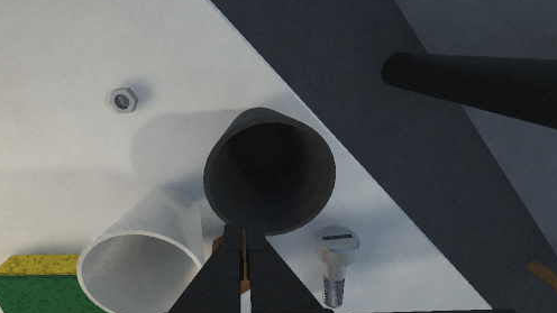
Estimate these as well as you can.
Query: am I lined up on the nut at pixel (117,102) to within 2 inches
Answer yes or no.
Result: No.
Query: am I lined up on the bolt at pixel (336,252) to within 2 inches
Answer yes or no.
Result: No.
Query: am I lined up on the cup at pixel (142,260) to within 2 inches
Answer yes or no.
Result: No.
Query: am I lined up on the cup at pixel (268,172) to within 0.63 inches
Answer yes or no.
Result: No.
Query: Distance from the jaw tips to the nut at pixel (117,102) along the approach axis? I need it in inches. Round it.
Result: 5 inches.
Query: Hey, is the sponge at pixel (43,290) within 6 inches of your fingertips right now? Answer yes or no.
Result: No.
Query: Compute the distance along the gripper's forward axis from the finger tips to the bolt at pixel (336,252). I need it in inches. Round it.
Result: 3 inches.
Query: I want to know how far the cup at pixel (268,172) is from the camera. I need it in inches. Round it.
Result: 9 inches.
